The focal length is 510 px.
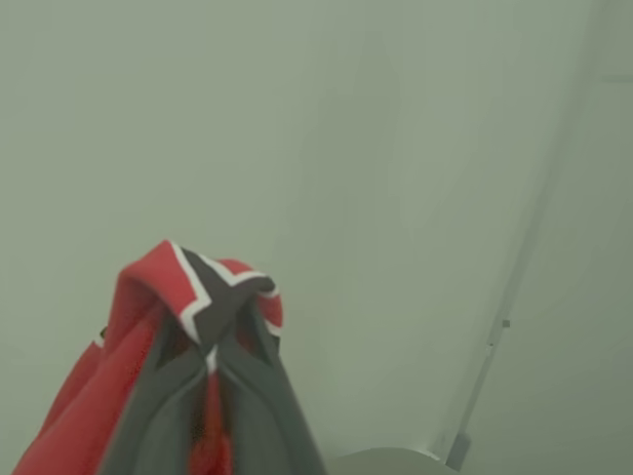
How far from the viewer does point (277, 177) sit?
520mm

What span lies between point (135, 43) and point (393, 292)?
1.600 feet

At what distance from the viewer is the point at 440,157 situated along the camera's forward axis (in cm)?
68.2

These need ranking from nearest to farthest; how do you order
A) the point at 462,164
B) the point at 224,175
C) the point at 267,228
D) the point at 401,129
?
the point at 224,175
the point at 267,228
the point at 401,129
the point at 462,164

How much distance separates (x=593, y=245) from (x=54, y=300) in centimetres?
77.4

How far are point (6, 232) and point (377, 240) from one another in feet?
1.445

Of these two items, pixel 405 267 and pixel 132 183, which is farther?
pixel 405 267

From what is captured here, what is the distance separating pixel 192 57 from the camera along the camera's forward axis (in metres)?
0.415

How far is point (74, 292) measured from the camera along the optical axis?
42.4 cm

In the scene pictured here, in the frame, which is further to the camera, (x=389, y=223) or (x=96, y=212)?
(x=389, y=223)

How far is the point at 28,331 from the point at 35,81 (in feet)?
0.715

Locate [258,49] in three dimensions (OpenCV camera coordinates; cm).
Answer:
(-5.2, -16.5, 44.3)

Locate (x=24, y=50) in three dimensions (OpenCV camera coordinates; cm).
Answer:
(-22.1, -14.4, 34.9)

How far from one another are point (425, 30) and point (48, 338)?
0.499 meters

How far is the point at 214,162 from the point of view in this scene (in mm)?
456

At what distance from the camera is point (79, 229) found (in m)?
0.404

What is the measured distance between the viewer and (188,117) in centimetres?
42.8

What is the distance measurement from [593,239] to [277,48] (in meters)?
0.618

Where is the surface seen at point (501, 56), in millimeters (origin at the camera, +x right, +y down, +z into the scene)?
(220, -222, 680)

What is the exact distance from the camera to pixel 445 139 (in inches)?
26.54

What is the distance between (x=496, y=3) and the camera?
64.2cm

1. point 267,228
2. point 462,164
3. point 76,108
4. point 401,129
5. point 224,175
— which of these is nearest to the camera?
point 76,108

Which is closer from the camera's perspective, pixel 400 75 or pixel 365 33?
pixel 365 33
